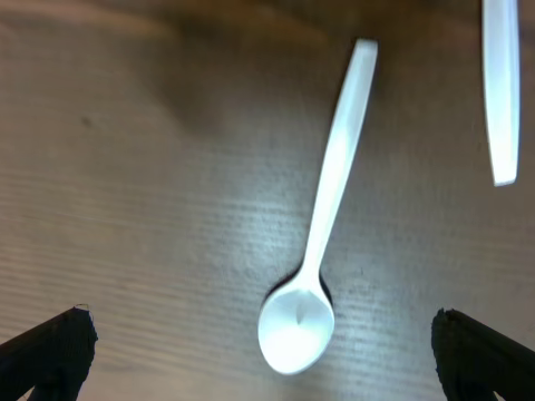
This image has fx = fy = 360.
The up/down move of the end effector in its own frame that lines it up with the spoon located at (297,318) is 2.3 inches down.
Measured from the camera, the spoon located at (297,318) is 7.1 inches away.
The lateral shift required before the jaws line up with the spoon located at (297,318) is 0.8 inches right.
